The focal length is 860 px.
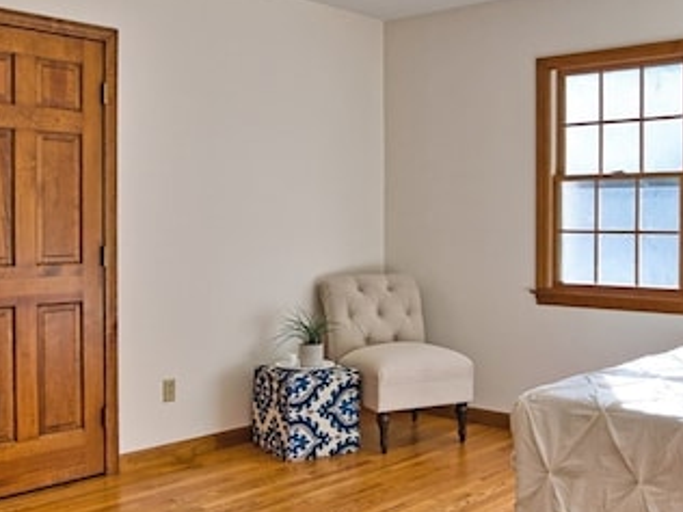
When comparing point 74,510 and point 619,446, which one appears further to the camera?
point 74,510

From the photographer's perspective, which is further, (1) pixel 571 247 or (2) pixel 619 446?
(1) pixel 571 247

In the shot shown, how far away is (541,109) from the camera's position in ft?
16.0

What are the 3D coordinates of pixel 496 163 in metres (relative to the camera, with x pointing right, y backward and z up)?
(0.93, -5.11, 0.56)

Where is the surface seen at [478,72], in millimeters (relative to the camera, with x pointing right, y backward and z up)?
(837, -5165, 1117)

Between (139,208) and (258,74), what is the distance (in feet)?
3.57

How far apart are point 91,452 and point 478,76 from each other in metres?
3.01

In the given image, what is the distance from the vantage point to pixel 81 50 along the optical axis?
4.12m

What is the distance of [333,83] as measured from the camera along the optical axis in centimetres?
535

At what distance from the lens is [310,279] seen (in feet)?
17.2

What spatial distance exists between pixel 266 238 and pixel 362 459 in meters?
1.35

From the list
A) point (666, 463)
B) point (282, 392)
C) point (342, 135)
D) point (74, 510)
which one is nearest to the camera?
point (666, 463)

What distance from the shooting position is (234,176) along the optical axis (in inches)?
189

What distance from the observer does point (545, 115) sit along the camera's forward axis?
486 centimetres

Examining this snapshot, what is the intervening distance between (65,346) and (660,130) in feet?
10.5

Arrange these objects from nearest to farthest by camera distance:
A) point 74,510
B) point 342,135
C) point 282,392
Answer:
point 74,510 < point 282,392 < point 342,135

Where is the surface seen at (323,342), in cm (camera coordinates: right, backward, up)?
(-10, -502, -50)

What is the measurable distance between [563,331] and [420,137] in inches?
60.8

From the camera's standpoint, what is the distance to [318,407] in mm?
4525

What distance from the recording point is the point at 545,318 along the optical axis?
492 centimetres

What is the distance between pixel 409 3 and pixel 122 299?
243 cm

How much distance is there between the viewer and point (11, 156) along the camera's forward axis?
154 inches
